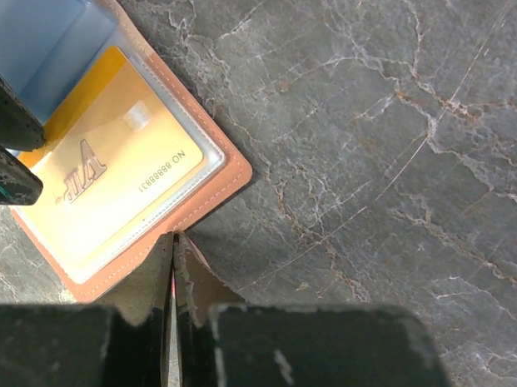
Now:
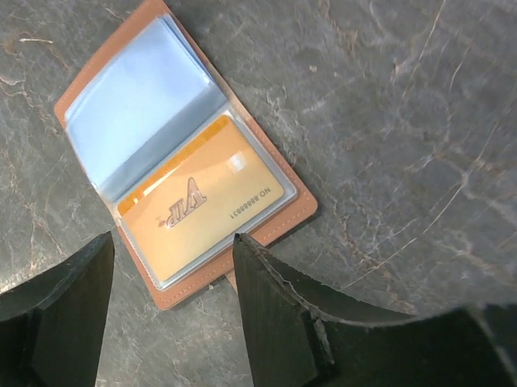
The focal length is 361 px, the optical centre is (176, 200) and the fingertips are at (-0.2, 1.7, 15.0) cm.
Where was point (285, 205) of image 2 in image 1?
[212, 176]
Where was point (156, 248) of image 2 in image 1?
[58, 230]
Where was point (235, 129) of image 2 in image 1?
[130, 70]
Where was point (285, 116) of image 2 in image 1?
[197, 45]
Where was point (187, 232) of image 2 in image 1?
[90, 211]
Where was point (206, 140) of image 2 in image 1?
[94, 89]
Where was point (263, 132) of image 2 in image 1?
[171, 73]
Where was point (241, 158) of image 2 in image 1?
[142, 111]
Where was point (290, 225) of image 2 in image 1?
[219, 199]
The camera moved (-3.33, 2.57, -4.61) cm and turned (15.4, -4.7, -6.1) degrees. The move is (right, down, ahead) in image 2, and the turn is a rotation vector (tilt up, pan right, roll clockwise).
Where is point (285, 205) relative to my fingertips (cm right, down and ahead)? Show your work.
Match in image 1: (212, 176)
Lens distortion: small
With the camera's turn undone = (212, 176) rotated by (-15.4, 4.7, 6.1) degrees = (241, 280)
Disparity in y = 280 - 205 = 75 px
Pixels from centre = 280 - 200 = 80 px
Depth = (focal length * move down - pixels from centre * move ahead) / disparity = (361 * 2.57 - 80 * (-4.61)) / 75 = (927.77 - (-368.8)) / 75 = 1296.57 / 75 = 17.3 cm
Right of the camera = (x - centre x) * depth / focal length = (285 - 176) * 17.3 / 361 = 5.2 cm
Down from the camera = (y - centre y) * depth / focal length = (205 - 200) * 17.3 / 361 = 0.2 cm
From the fingertips = (right, down, depth) - fingertips = (5.2, 0.2, 17.3) - (-0.2, 1.7, 15.0) = (5.4, -1.5, 2.3) cm
Is that point where the fingertips would close? no
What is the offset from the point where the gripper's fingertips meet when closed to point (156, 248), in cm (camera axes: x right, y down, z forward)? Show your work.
Match in image 1: (58, 230)
Lens distortion: small
With the camera's turn undone = (58, 230) rotated by (-15.4, 4.7, 6.1) degrees = (77, 318)
Disparity in x = 77 - 156 = -79 px
Pixels from centre = 77 - 176 = -99 px
Depth = (focal length * move right - pixels from centre * move ahead) / disparity = (361 * (-3.33) - (-99) * (-4.61)) / (-79) = (-1202.13 - 456.39) / (-79) = -1658.52 / (-79) = 21.0 cm
Right of the camera = (x - centre x) * depth / focal length = (156 - 176) * 21.0 / 361 = -1.2 cm
Down from the camera = (y - centre y) * depth / focal length = (248 - 200) * 21.0 / 361 = 2.8 cm
From the fingertips = (right, down, depth) - fingertips = (-1.2, 2.8, 21.0) - (-0.2, 1.7, 15.0) = (-1.0, 1.1, 6.0) cm
Is that point where the fingertips would close? no
